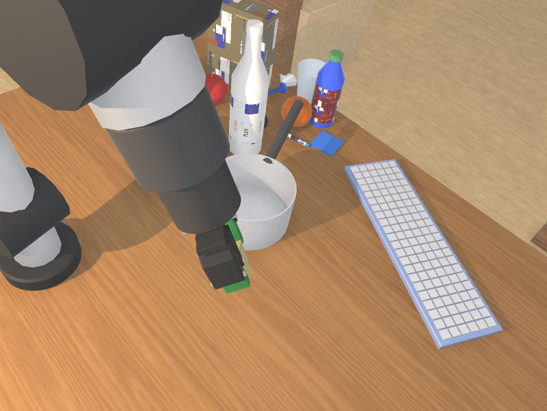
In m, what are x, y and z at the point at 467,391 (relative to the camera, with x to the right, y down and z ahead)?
(0.316, 0.303, 0.733)

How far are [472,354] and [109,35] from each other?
779 millimetres

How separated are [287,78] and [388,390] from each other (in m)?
0.811

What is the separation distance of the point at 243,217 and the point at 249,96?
0.239 m

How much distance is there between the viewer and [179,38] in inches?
10.20

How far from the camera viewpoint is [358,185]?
3.221ft

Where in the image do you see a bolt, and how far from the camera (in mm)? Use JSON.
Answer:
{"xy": [279, 89], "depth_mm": 1167}

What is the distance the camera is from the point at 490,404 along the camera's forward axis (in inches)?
28.50

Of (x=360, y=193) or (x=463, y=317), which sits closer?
(x=463, y=317)

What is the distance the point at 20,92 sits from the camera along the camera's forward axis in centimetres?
107.4

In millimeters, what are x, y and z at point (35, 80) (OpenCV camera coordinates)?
(-130, -68, 244)

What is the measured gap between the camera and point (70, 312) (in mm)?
743

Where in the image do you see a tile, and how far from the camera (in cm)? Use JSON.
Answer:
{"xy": [327, 143], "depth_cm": 107.1}

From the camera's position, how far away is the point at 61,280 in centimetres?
76.7

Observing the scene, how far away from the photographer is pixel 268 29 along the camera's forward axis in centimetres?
102.4

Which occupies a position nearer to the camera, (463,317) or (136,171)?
(136,171)

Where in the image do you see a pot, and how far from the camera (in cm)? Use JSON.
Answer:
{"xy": [264, 190], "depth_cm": 95.7}

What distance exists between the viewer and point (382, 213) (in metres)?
0.935

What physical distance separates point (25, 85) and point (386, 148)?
36.87 inches

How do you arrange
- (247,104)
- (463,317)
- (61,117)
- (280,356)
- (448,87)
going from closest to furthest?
(280,356), (463,317), (247,104), (61,117), (448,87)
